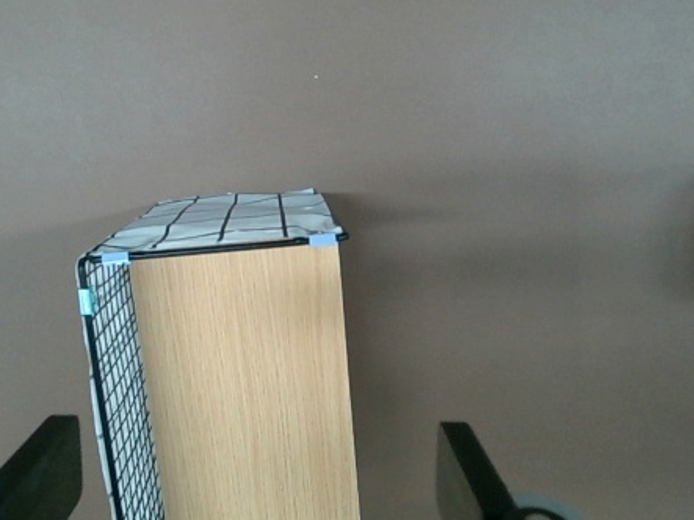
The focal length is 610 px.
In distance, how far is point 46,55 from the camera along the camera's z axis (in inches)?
20.54

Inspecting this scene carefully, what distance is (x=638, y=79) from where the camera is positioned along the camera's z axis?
0.588m

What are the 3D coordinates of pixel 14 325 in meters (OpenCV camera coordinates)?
(-0.323, 0.064, 0.568)

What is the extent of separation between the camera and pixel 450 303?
24.15 inches

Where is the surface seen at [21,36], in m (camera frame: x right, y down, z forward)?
(-0.295, -0.202, 0.517)

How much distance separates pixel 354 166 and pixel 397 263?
10.4 cm

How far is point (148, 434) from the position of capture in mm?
420

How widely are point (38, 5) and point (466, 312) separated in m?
0.495

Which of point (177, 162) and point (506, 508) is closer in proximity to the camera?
point (506, 508)

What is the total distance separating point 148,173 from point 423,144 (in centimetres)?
26.2

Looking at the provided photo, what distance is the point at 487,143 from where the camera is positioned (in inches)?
23.00

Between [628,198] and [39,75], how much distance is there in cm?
57.0

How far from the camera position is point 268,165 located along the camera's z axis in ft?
1.867

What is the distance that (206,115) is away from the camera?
550mm

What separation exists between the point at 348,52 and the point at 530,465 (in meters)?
0.459

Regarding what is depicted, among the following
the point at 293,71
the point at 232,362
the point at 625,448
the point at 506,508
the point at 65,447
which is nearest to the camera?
the point at 506,508

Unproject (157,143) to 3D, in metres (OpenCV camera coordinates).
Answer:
(-0.177, -0.109, 0.550)

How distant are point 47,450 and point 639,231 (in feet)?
1.985

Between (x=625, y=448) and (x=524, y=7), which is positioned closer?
(x=524, y=7)

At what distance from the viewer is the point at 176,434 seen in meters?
0.422

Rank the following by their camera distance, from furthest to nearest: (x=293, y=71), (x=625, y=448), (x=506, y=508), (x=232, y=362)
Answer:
(x=625, y=448)
(x=293, y=71)
(x=232, y=362)
(x=506, y=508)

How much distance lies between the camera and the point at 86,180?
55.0 centimetres

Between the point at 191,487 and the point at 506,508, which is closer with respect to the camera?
the point at 506,508
